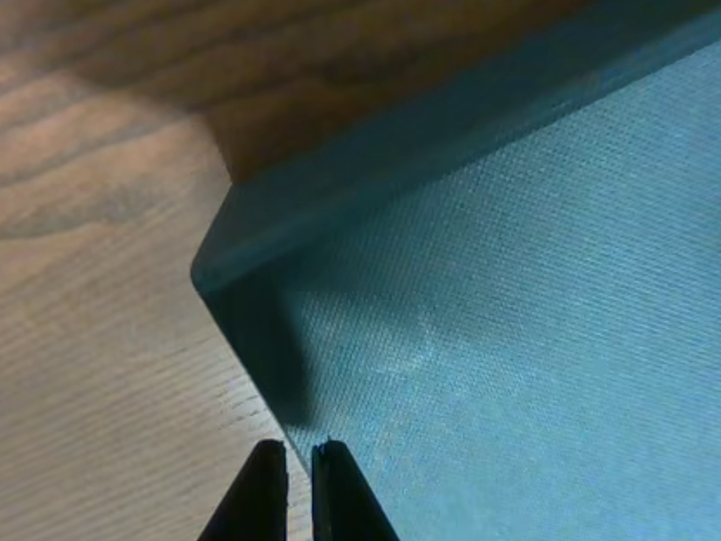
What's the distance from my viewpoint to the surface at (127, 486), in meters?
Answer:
around 0.202 meters
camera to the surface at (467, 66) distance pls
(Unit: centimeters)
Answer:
around 16.8 centimeters
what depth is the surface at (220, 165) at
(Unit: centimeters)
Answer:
around 16.8 centimeters
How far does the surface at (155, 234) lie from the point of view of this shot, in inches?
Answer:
around 6.8 inches
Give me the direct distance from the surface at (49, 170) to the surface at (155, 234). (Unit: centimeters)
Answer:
around 3.7 centimeters
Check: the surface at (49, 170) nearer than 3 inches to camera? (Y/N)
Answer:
N
